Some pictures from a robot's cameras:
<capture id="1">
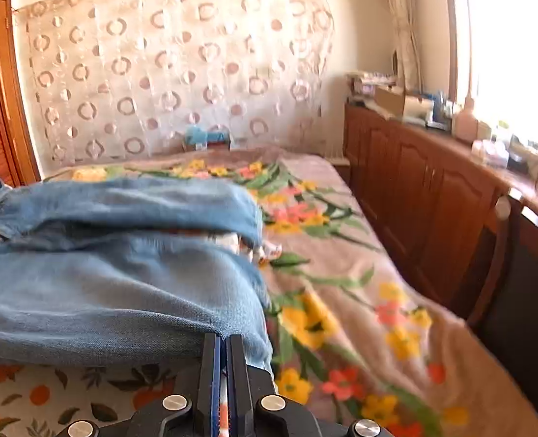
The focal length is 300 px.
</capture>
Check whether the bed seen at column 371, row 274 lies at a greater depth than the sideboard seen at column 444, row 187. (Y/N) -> N
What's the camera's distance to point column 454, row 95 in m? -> 1.41
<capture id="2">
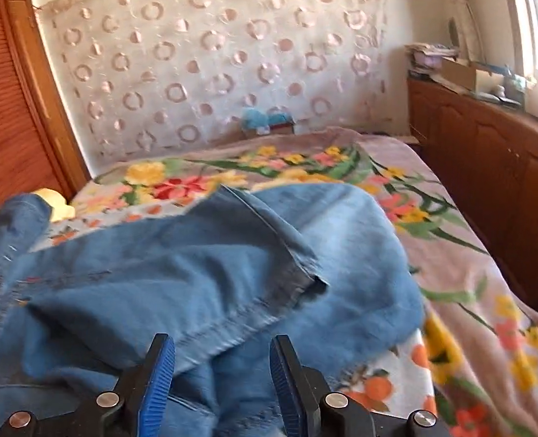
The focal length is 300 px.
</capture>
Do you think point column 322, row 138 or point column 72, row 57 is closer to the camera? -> point column 322, row 138
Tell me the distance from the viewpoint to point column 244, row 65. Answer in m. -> 1.78
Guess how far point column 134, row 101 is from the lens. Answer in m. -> 1.86
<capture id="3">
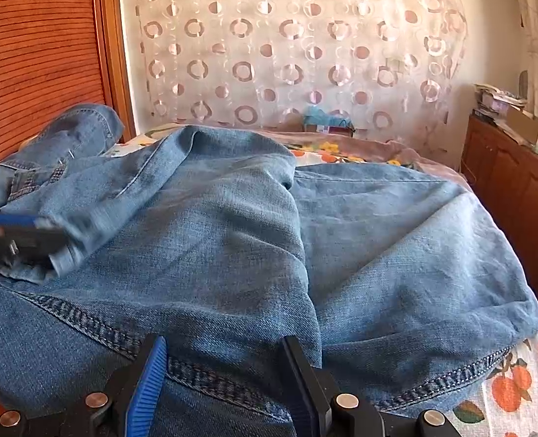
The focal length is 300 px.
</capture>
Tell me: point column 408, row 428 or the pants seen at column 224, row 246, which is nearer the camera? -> point column 408, row 428
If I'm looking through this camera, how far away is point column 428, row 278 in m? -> 0.18
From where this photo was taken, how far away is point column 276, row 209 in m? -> 0.21
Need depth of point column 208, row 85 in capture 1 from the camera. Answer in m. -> 1.95
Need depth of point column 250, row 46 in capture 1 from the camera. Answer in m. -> 1.84
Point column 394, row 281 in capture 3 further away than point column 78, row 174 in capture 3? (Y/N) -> N
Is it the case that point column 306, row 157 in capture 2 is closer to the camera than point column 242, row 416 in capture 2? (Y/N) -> N
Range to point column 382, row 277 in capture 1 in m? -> 0.69
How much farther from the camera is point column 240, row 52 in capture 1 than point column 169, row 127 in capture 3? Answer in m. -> 0.47
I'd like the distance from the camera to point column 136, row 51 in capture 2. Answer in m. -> 1.67
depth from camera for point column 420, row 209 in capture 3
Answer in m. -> 0.26
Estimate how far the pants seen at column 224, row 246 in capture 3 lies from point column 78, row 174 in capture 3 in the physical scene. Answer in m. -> 0.16
